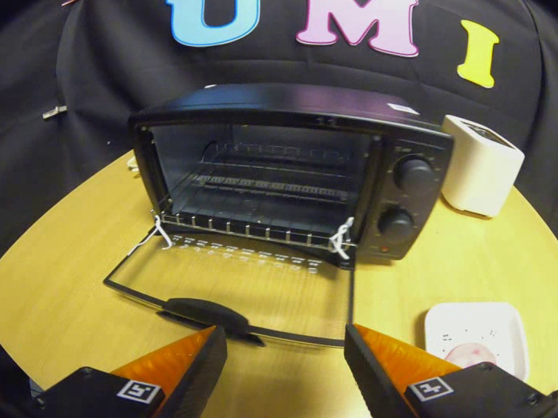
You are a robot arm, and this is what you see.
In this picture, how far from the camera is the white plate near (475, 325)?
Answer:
Depth: 20.3 cm.
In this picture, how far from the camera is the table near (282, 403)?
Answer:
Depth: 15.6 cm.
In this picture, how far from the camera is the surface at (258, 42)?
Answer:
Depth: 61.4 cm.
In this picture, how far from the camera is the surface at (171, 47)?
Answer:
Depth: 61.7 cm.
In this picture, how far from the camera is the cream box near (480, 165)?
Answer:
Depth: 34.5 cm.
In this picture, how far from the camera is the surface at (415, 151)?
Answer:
Depth: 20.1 cm.
